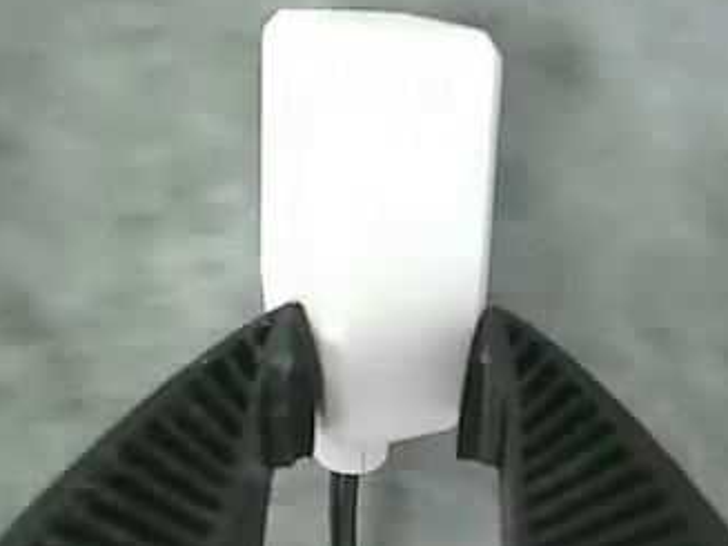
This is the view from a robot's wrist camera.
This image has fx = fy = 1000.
Distance of the spot at pixel 372,39 from the lens, in millimetres? Use a full sentence. From the viewpoint of this photo, the spot at pixel 372,39 is 109 mm away.
How far apart are the white socket at 377,208 and the spot at pixel 18,489 in real space, point to point, in millimetres? Use a full sentence. The distance of the white socket at 377,208 from the spot at pixel 18,489 is about 72 mm.
Camera-to-white socket at 377,208 range, in millimetres? Use a full sentence. The white socket at 377,208 sits 115 mm from the camera.
The spot at pixel 361,192 from the spot at pixel 217,5, distance, in millimetres? Use a full sentence. The segment joining the spot at pixel 361,192 and the spot at pixel 217,5 has a length of 38 mm.
What's the depth of the spot at pixel 577,70 in this frame, in millimetres? Use a full sentence. The distance between the lens and the spot at pixel 577,70 is 133 mm.
